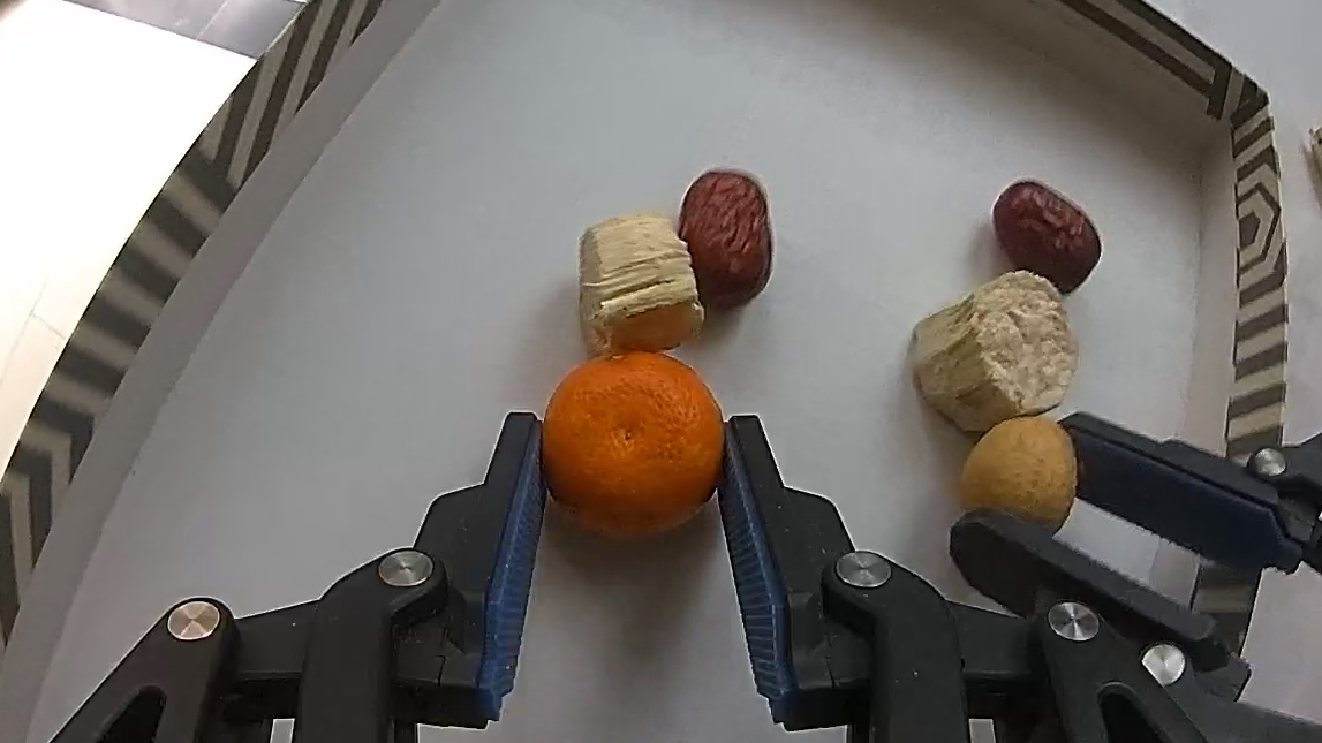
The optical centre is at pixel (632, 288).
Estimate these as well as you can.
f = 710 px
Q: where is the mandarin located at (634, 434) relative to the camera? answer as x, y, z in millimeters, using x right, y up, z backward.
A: 1, -25, -106
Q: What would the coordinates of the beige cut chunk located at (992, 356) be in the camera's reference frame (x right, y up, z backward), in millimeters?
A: 68, -16, -120
